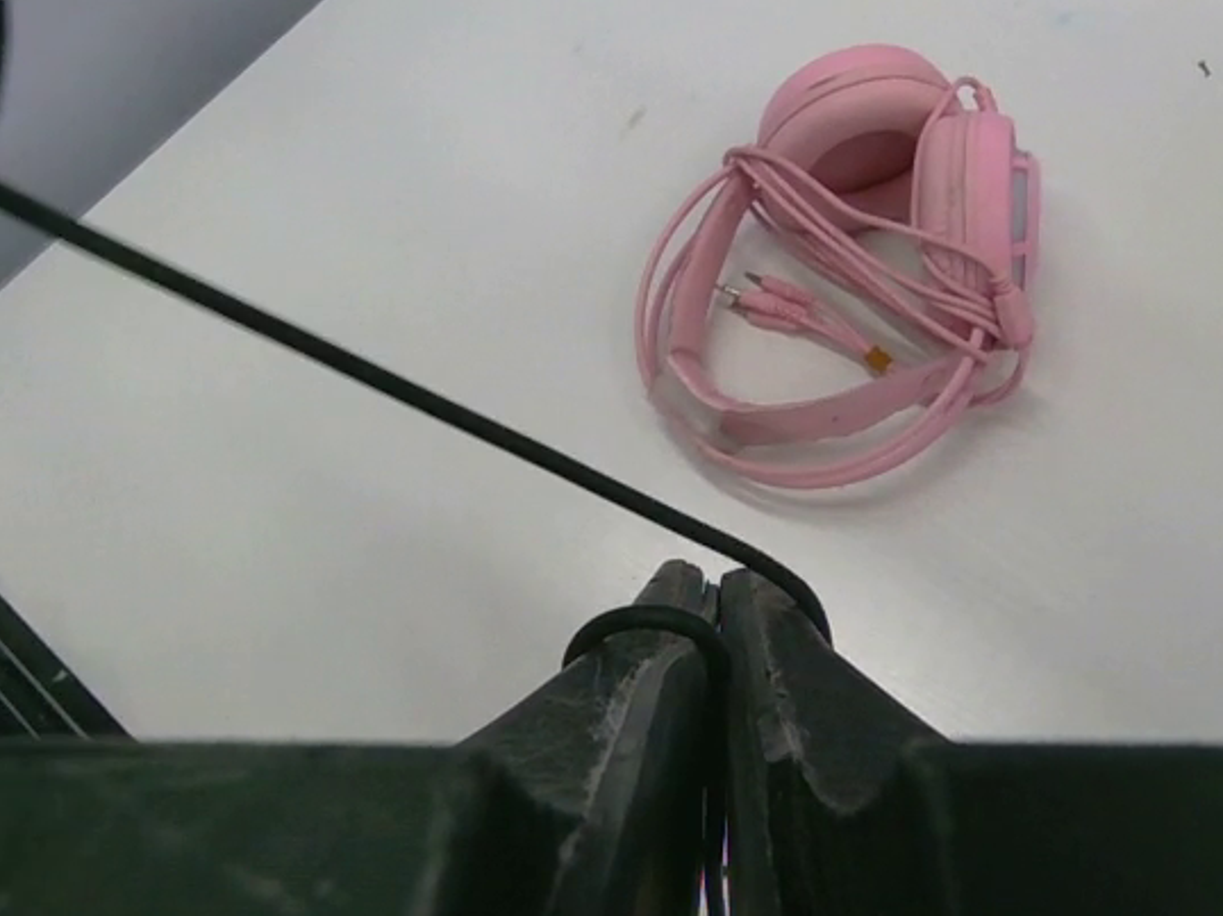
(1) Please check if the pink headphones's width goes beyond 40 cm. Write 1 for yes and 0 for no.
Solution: 0
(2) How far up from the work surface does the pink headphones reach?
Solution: 10.2 cm
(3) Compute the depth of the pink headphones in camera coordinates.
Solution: 51.0 cm
